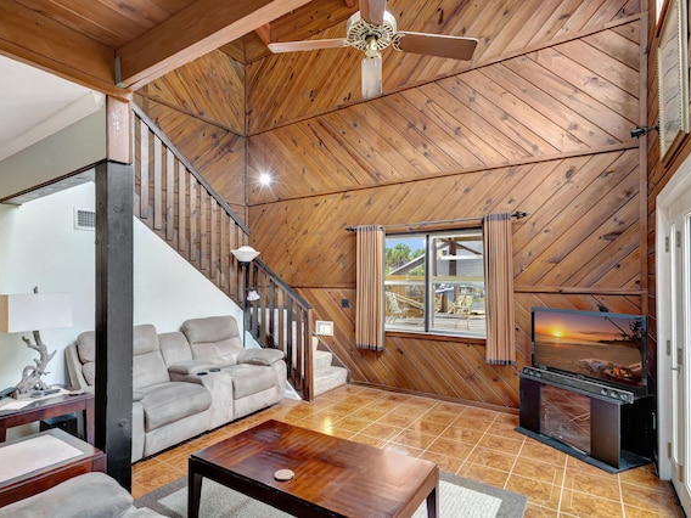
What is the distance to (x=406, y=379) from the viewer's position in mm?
5020

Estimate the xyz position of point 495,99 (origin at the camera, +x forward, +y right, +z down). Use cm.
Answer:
(450, 174, -186)

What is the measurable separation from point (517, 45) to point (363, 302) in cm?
356

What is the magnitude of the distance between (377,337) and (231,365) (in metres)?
1.86

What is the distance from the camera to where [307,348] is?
470cm

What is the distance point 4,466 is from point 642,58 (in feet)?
18.7

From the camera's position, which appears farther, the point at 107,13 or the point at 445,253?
the point at 445,253

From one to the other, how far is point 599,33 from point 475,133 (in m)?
1.48

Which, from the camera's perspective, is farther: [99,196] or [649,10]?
[649,10]

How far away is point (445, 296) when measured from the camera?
4984mm

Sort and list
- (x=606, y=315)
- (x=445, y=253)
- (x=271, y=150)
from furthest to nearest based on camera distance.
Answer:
(x=271, y=150), (x=445, y=253), (x=606, y=315)

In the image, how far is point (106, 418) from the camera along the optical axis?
2166 mm

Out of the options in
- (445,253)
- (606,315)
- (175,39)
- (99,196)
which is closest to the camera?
(175,39)

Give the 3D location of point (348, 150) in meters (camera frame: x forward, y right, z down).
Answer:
(5.57, 0.04, -1.56)

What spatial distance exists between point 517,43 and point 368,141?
6.85 feet

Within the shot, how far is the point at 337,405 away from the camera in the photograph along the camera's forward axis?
4570 millimetres

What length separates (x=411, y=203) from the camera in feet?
16.5

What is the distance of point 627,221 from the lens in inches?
150

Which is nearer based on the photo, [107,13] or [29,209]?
[107,13]

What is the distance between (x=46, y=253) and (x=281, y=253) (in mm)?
3252

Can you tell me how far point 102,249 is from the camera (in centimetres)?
219

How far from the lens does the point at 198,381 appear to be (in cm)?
375

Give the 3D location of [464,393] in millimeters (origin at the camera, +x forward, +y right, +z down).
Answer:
(4624, 1415, 1605)
